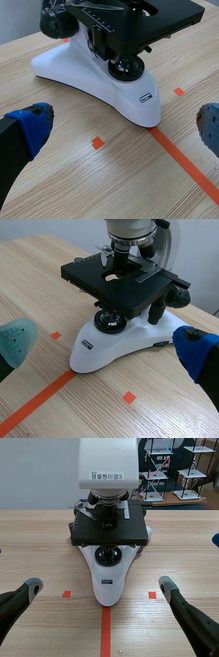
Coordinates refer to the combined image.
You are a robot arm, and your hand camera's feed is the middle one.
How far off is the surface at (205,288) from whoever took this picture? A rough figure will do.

Approximately 1324 millimeters.

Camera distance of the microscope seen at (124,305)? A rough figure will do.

Approximately 225 millimeters.

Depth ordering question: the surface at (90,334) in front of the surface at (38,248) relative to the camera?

Yes.

